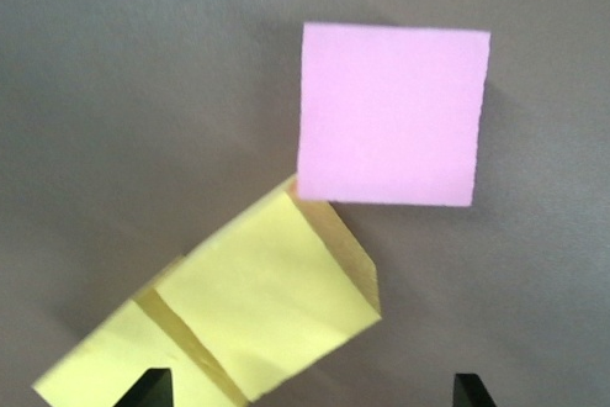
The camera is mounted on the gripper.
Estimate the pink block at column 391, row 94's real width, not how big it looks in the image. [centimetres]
approximately 6.0 centimetres
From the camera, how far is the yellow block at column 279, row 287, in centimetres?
approximately 17.7 centimetres
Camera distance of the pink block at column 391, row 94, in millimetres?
approximately 160 millimetres
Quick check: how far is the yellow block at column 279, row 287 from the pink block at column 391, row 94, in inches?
approximately 3.2 inches
